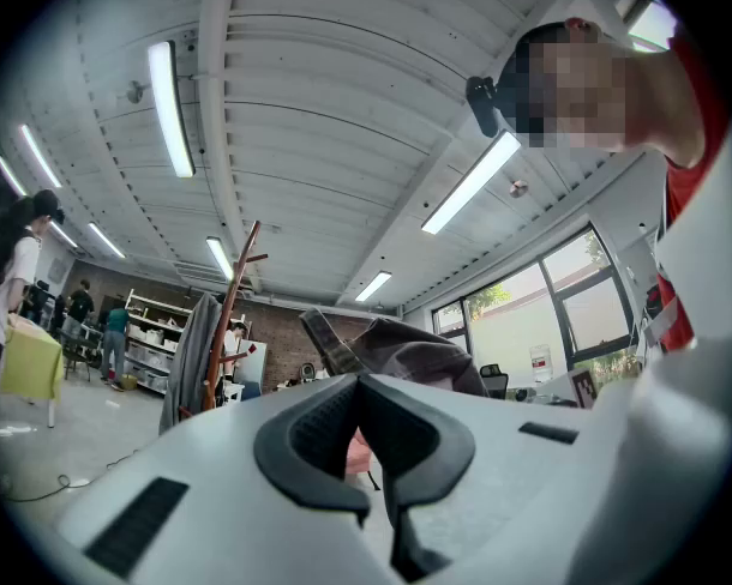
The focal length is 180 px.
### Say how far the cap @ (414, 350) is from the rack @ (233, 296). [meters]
about 0.65 m

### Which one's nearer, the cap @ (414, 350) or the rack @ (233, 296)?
the cap

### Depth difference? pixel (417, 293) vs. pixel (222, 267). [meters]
about 1.84 m

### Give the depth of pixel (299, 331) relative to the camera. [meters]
about 4.01 m

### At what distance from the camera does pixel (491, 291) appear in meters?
about 3.05 m

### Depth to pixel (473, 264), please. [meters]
about 3.05 m

